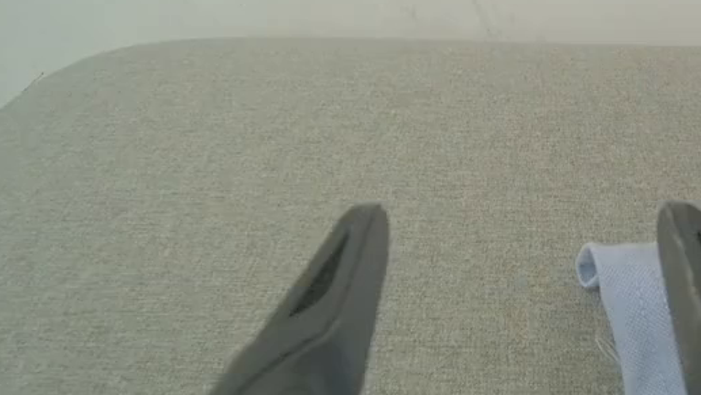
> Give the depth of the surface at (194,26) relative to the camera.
Close to 67.4 centimetres.
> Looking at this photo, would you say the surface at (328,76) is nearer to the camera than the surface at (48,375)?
No
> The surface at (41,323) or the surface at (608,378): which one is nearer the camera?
The surface at (608,378) is nearer.
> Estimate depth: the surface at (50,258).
Roughly 32.0 centimetres from the viewpoint.
